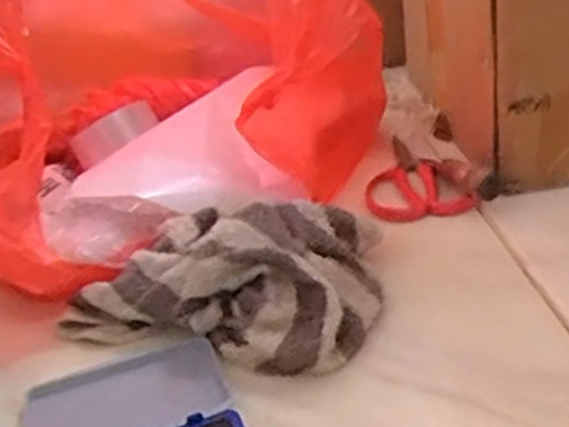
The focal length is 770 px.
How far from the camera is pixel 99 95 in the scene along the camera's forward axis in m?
0.905

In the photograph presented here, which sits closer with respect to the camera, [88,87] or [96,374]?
[96,374]

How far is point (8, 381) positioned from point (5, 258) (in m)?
0.083

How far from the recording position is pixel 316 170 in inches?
28.33

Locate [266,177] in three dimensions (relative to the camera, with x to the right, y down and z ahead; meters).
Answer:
(-0.016, -0.032, 0.684)

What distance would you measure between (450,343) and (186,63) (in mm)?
535

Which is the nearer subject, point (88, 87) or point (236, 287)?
point (236, 287)

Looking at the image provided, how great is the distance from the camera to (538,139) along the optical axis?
0.621 metres

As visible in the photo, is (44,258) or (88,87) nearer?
(44,258)

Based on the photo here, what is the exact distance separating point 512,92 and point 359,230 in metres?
0.171

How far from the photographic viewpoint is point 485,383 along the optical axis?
454mm

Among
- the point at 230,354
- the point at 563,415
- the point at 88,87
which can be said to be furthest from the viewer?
the point at 88,87

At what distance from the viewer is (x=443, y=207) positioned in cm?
64.6

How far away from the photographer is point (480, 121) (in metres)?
0.664

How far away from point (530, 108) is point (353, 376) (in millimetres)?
278

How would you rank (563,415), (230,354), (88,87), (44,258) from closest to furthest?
(563,415) → (230,354) → (44,258) → (88,87)

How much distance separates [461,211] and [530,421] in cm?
24.6

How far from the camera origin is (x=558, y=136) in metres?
0.619

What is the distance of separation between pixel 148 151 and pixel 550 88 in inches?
13.42

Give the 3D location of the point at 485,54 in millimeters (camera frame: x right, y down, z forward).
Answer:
(163, -129, 616)

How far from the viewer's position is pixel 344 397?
46.0 centimetres

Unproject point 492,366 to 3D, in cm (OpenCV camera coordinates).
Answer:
(12.8, 9.4, 46.7)

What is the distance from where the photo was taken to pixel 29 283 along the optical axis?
553mm
